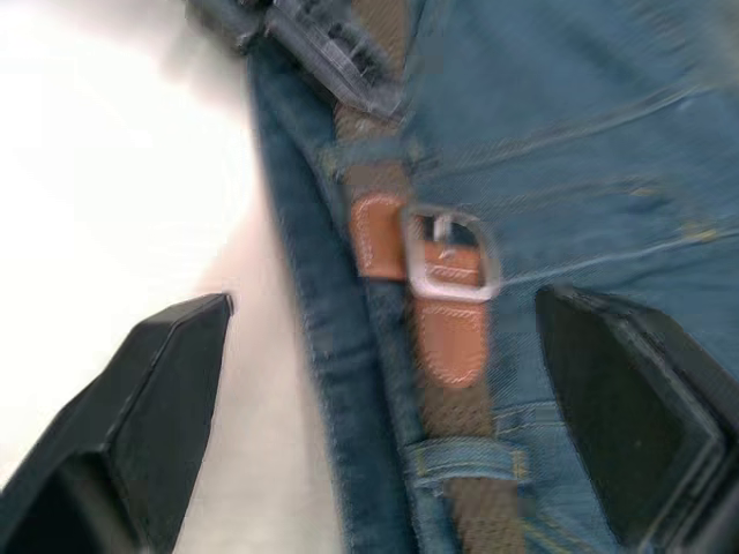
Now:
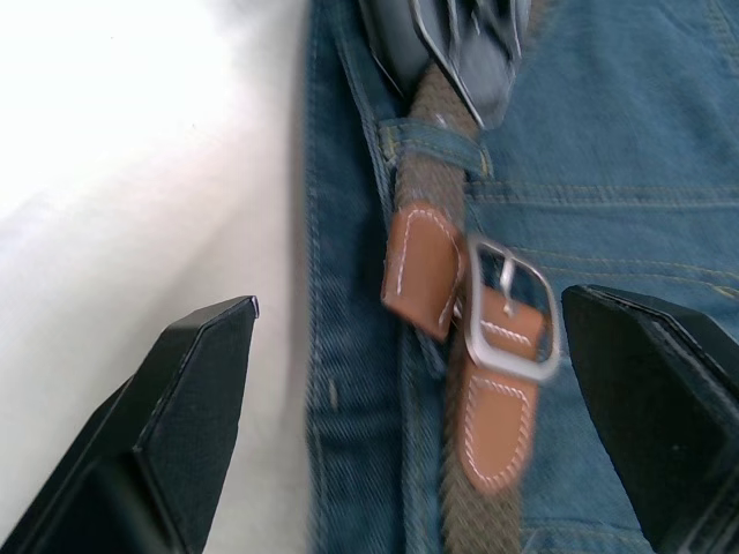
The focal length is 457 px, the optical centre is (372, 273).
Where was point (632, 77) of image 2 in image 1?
[528, 37]
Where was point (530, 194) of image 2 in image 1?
[453, 160]
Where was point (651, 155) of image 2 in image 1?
[558, 96]
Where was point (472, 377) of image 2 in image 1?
[425, 308]
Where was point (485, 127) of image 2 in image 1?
[403, 124]
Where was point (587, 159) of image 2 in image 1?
[498, 118]
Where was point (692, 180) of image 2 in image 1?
[600, 106]
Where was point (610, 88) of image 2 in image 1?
[509, 52]
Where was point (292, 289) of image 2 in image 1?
[284, 282]
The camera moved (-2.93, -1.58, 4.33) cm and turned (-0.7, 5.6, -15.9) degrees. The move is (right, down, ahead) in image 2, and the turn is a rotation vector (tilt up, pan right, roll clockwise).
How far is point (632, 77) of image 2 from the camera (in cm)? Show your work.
Same point in image 1: (528, 37)
Lens distortion: small
Without the rotation = (528, 37) rotated by (0.7, -5.6, 15.9) degrees = (538, 83)
Shift in x = 538 − 632 = -94 px
Pixels from centre = 538 − 372 = 166 px
Depth = (focal length × move right − pixels from centre × move ahead) / shift = (457 × (-2.93) − 166 × 4.33) / (-94) = (-1339.01 − 718.78) / (-94) = -2057.79 / (-94) = 21.9 cm
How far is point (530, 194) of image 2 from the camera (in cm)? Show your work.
Same point in image 1: (453, 160)
Lens distortion: small
Without the rotation = (453, 160) rotated by (0.7, -5.6, 15.9) degrees = (436, 176)
Shift in x = 436 − 530 = -94 px
Pixels from centre = 436 − 372 = 64 px
Depth = (focal length × move right − pixels from centre × move ahead) / shift = (457 × (-2.93) − 64 × 4.33) / (-94) = (-1339.01 − 277.12) / (-94) = -1616.13 / (-94) = 17.2 cm
